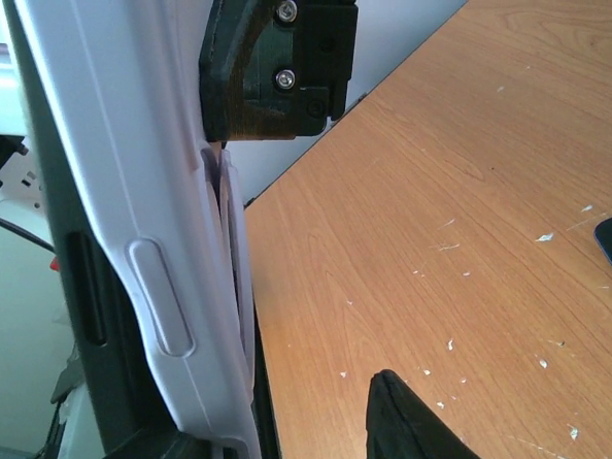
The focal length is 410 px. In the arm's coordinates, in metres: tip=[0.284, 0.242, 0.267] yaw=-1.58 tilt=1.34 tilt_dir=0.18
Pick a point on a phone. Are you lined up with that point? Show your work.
Phone: at (610, 231)
Going straight down, the gripper lands at: (301, 383)
Error right in the image ≈ 0.107 m
Error up in the image ≈ 0.177 m
Image right, in the arm's axes = (cos(yaw), sin(yaw)) = (cos(-1.58), sin(-1.58)) = (-0.009, -1.000)
Image up, in the arm's axes = (-sin(yaw), cos(yaw)) = (1.000, -0.009)
Move = error right · image right + error up · image up = 0.107 · (-0.009, -1.000) + 0.177 · (1.000, -0.009) = (0.176, -0.109) m
Goal = tip + move = (0.284, 0.242) + (0.176, -0.109) = (0.460, 0.133) m
Length of the move = √(0.176² + (-0.109)²) = 0.207 m
Lined up (within 0.02 m)? 0.207 ≥ 0.02, so no
